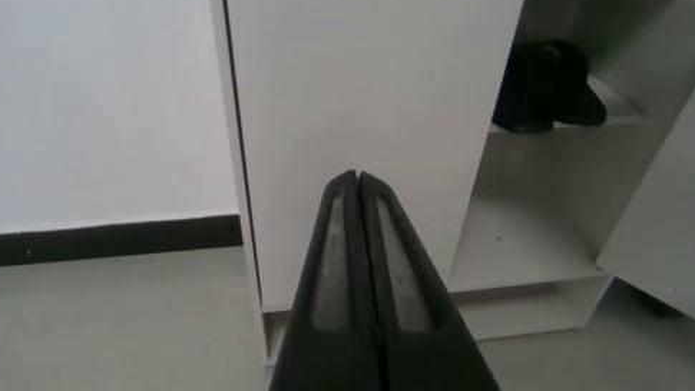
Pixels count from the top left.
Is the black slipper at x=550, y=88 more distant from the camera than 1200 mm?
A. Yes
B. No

B

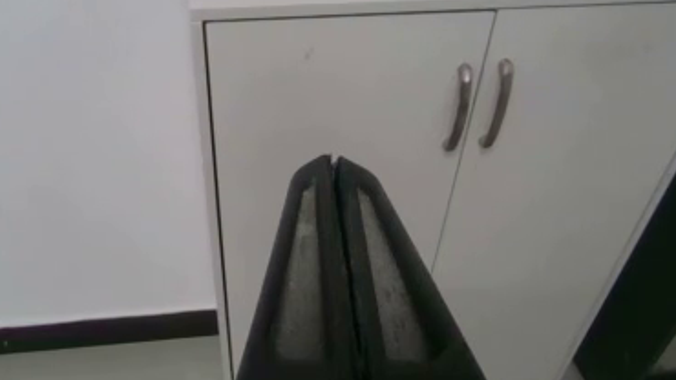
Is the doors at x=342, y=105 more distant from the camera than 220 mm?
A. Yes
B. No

A

